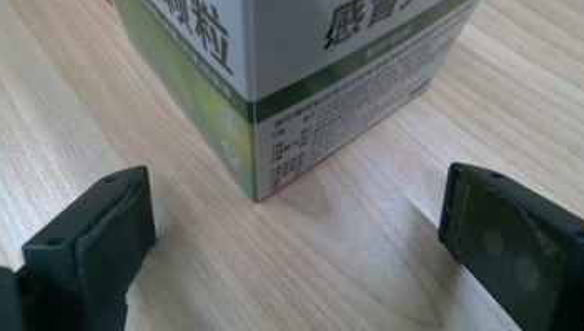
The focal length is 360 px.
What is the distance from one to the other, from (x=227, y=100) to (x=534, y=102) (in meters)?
0.11

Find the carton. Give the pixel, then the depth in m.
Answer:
(288, 50), 0.054 m

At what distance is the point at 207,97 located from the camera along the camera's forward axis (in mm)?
76

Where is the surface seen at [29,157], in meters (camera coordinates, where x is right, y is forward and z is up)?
(-0.082, 0.107, 0.003)

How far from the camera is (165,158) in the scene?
0.11 meters

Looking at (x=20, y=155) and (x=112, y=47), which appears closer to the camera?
(x=20, y=155)

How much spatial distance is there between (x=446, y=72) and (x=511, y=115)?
26 millimetres

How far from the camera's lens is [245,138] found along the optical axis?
0.08 meters

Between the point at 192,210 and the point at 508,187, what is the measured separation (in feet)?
0.26

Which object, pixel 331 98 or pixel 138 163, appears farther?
pixel 138 163

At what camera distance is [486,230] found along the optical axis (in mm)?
76

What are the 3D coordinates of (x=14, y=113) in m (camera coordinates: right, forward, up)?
(-0.093, 0.114, 0.017)

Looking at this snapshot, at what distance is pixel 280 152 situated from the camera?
0.09m

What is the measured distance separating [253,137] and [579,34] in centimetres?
14.7

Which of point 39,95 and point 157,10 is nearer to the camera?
point 157,10

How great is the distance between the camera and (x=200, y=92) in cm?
7.8

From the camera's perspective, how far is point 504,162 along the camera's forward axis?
0.12m

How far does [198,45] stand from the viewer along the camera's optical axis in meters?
0.06
